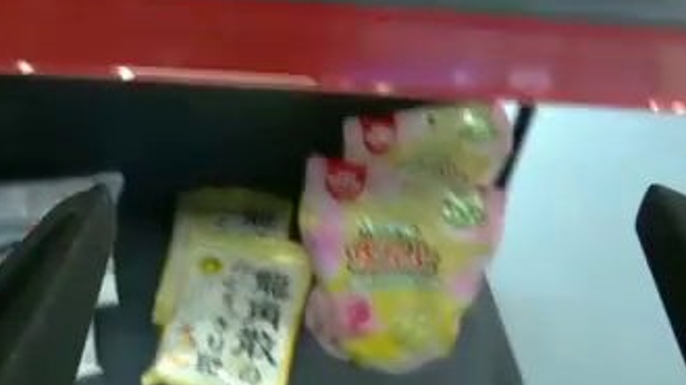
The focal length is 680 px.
Quick check: the pink-and-green bag seen at [396, 246] wider than 0.4m? Answer yes or no. Answer: No
Estimate the distance between the camera and the yellow packet seen at [229, 327]. Answer: 0.656m
